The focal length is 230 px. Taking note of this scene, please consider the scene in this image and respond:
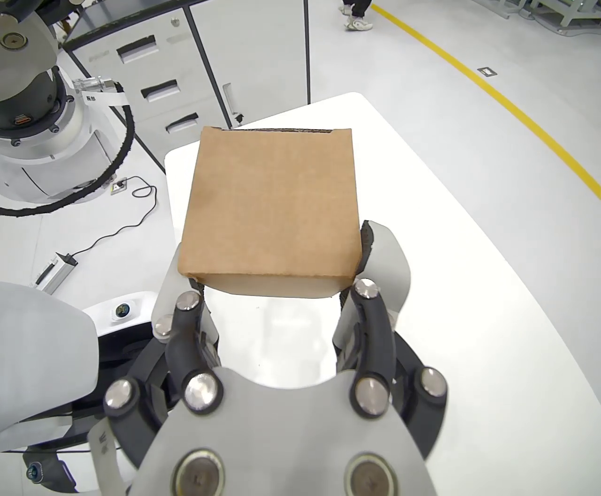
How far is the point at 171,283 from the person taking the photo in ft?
0.31

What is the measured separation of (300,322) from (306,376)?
0.281 ft

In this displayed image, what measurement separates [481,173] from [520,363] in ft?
4.53

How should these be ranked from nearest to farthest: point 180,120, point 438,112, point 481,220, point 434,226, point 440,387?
1. point 440,387
2. point 434,226
3. point 180,120
4. point 481,220
5. point 438,112

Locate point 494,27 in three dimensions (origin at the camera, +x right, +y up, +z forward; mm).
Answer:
(2139, 2207, 2059)

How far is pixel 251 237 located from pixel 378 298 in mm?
56

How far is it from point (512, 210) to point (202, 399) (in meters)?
1.70

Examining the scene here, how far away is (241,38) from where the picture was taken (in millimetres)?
724

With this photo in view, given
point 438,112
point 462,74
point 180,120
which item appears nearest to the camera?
point 180,120

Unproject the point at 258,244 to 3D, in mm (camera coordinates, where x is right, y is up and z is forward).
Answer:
(-15, -3, 97)

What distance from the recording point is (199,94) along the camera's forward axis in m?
0.83

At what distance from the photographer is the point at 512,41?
192.7 cm

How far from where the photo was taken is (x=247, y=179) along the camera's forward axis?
0.11 m

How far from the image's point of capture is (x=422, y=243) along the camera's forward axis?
1.446 feet

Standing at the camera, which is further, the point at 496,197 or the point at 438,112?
the point at 438,112

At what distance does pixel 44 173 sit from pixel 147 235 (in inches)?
56.10

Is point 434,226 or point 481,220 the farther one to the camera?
point 481,220

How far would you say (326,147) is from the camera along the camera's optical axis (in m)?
0.11

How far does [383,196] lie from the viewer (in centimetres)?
49.8

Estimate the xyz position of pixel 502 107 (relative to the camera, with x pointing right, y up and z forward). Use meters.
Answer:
(1.568, 0.968, 1.534)

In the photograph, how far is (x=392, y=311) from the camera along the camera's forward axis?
8.2 centimetres

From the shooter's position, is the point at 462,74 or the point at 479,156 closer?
the point at 479,156

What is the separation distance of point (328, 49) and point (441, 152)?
1.54 meters
